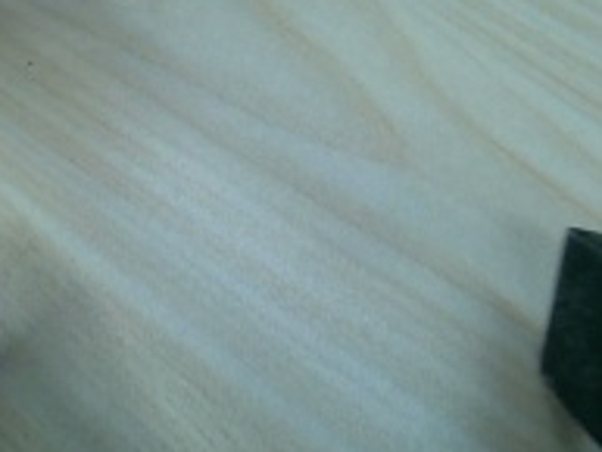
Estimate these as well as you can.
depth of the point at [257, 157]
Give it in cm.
Looks like 11.9 cm.
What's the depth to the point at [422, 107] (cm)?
Depth: 12.8 cm.
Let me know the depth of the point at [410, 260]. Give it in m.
Roughly 0.114 m.
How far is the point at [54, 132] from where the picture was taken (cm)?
Roughly 11.6 cm from the viewpoint.
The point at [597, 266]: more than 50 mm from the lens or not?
yes
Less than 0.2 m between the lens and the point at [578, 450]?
yes
